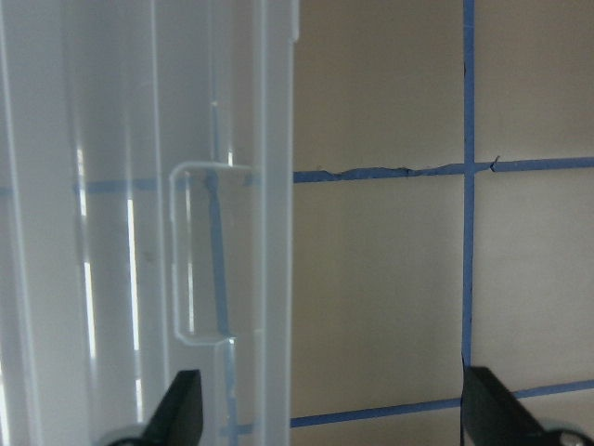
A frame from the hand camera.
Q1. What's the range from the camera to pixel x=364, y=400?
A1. Roughly 43.0cm from the viewpoint.

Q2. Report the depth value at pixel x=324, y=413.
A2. Approximately 42.7cm.

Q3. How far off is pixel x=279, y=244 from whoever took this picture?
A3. The camera is 39.5cm from pixel x=279, y=244.

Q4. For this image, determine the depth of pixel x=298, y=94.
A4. Around 37.8cm.

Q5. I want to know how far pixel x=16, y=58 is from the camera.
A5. 34.1cm.

